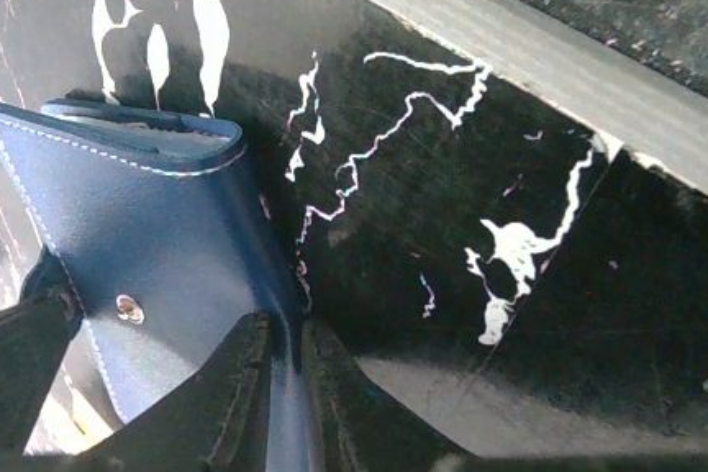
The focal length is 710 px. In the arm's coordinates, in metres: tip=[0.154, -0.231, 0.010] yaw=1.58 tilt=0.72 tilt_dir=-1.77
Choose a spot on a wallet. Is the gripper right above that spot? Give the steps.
Wallet: pixel (133, 181)
Where the gripper would land: (299, 318)
Offset right in the picture ≈ -0.029 m
Offset up in the picture ≈ 0.031 m
Picture right, in the arm's axes = (cos(yaw), sin(yaw)) = (cos(1.58), sin(1.58)) = (-0.009, 1.000)
Picture up, in the arm's axes = (-sin(yaw), cos(yaw)) = (-1.000, -0.009)
Move = offset right × picture right + offset up × picture up = -0.029 × (-0.009, 1.000) + 0.031 × (-1.000, -0.009) = (-0.031, -0.029) m
Goal = tip + move = (0.154, -0.231) + (-0.031, -0.029) = (0.123, -0.260) m
Distance to move = √((-0.031)² + (-0.029)²) = 0.042 m
Lined up (within 0.02 m)? 0.042 ≥ 0.02, so no
